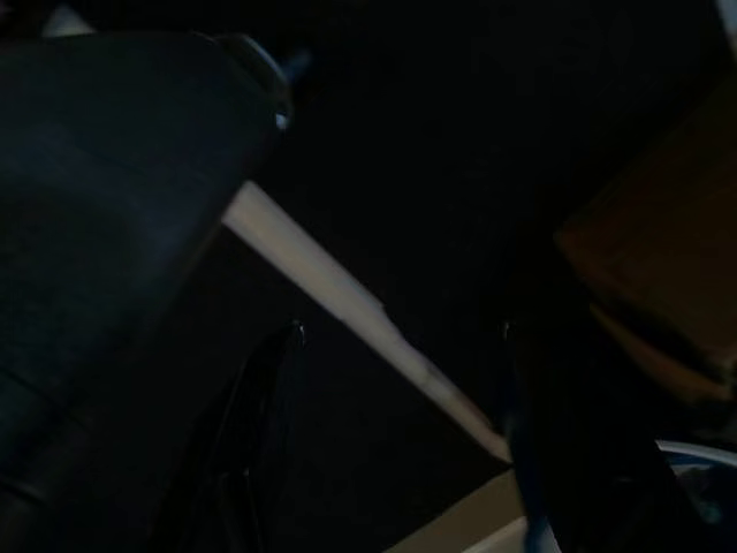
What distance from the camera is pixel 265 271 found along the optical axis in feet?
2.089

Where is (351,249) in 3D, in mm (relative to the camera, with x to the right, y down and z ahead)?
(-23, -28, 641)

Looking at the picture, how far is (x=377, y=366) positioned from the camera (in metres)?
0.731

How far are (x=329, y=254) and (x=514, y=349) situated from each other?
1.780 ft

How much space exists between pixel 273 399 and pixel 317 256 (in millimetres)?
559

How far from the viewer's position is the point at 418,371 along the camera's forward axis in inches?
29.21

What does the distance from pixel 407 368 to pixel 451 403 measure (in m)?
0.111

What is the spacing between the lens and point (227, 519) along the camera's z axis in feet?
0.222

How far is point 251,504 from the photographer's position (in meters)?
0.070

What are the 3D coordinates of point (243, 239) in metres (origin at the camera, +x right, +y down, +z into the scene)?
(-0.165, -0.041, 0.614)

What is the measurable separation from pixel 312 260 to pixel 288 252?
35 millimetres

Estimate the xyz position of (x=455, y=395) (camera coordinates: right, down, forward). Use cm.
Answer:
(14.3, 20.8, 77.0)

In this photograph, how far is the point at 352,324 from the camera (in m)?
0.688

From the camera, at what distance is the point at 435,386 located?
75.9 cm

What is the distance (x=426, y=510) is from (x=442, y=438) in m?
0.174

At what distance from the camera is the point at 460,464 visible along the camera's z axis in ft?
2.728

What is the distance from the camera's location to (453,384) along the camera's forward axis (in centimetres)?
75.9
